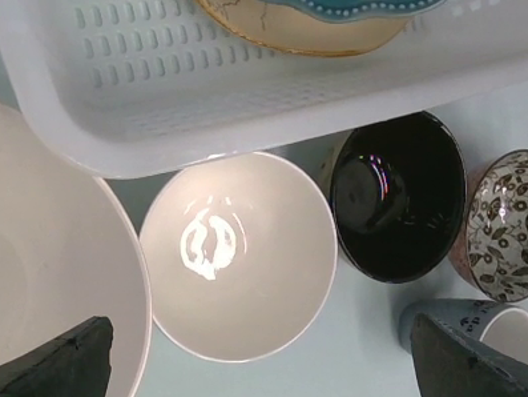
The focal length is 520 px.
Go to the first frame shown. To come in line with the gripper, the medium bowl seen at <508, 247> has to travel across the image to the left.
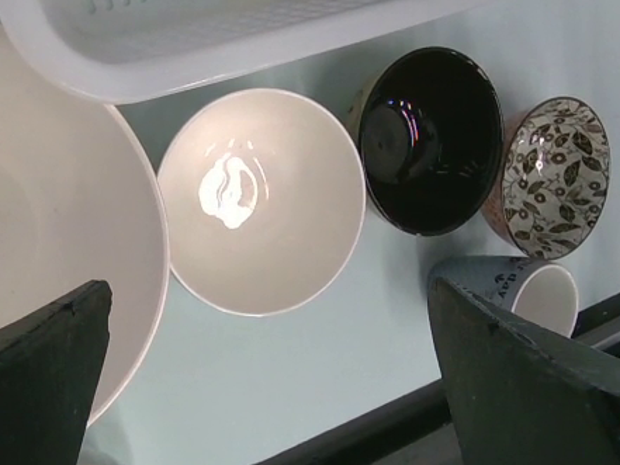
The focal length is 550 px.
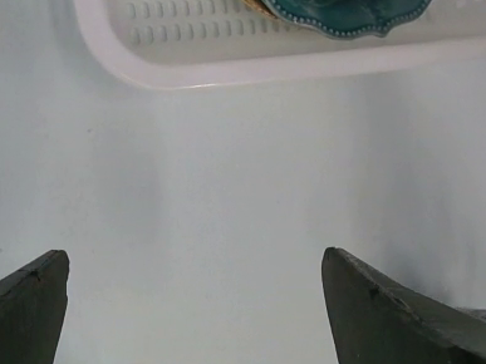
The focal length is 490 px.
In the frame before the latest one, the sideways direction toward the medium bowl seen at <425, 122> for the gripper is right.
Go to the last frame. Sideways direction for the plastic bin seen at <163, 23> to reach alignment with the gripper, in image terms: right.
